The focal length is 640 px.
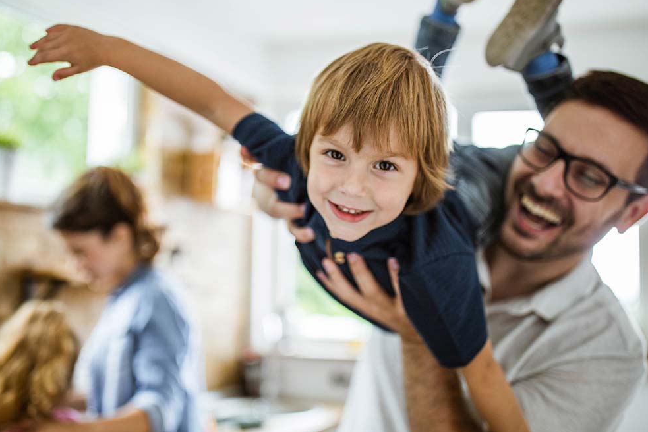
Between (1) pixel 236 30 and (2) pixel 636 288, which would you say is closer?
(2) pixel 636 288

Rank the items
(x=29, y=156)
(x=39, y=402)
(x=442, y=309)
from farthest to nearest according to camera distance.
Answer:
1. (x=29, y=156)
2. (x=39, y=402)
3. (x=442, y=309)

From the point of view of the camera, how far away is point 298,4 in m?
2.90

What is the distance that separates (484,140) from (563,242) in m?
0.29

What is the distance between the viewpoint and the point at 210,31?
2983 millimetres

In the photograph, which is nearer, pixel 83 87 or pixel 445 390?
pixel 445 390

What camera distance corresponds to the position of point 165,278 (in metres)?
1.62

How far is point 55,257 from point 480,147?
1.55 meters

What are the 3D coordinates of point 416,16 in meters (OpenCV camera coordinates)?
(0.42, -0.90, 2.92)

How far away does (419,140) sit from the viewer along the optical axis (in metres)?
0.70

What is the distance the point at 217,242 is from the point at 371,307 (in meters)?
2.44

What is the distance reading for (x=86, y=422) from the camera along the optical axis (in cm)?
134

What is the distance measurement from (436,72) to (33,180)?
1.63m

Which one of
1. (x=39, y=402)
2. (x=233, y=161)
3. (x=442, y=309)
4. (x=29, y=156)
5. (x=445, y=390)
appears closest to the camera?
(x=442, y=309)

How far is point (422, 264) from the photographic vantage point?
741 mm

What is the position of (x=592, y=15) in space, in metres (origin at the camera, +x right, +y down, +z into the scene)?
(0.86, -0.64, 2.08)

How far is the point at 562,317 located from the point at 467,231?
21cm

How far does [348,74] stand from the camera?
698mm

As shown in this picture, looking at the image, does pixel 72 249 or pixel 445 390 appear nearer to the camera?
pixel 445 390

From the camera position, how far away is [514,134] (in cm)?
105

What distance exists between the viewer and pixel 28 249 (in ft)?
6.50

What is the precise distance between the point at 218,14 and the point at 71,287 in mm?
1492

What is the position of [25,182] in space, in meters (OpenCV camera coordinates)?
(-0.96, -0.11, 2.02)
